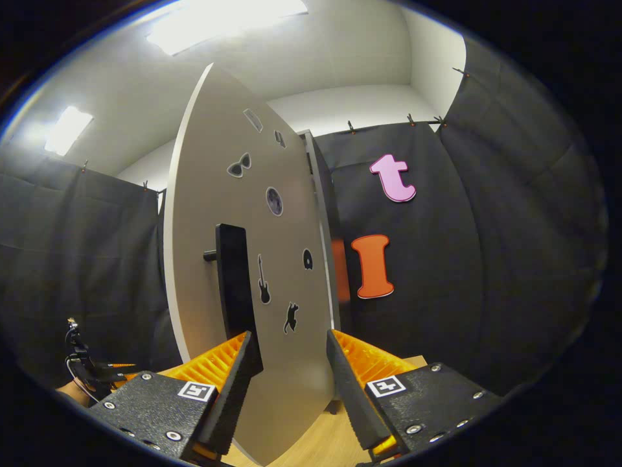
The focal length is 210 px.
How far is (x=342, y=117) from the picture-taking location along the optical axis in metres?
1.419

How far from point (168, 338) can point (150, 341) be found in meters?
0.141

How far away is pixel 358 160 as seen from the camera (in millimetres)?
832

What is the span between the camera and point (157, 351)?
2.757 feet

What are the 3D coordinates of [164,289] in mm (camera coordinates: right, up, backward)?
(-840, -370, -938)

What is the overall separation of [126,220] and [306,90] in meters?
2.001

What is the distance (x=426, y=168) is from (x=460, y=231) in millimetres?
313

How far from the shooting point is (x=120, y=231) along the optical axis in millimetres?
831

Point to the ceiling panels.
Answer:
(221, 16)

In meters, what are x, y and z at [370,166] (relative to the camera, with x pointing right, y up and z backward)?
(0.259, 0.318, -0.810)

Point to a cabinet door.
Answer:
[283, 285]

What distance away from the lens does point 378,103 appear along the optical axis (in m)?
1.342

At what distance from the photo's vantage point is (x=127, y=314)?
2.485ft

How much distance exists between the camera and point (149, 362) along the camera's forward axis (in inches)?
29.58

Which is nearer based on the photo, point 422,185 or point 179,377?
point 179,377

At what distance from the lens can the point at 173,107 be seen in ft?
4.324

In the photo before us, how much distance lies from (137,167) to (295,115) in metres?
2.056

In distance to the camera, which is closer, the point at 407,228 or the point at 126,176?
the point at 407,228

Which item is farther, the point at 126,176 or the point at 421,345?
the point at 126,176
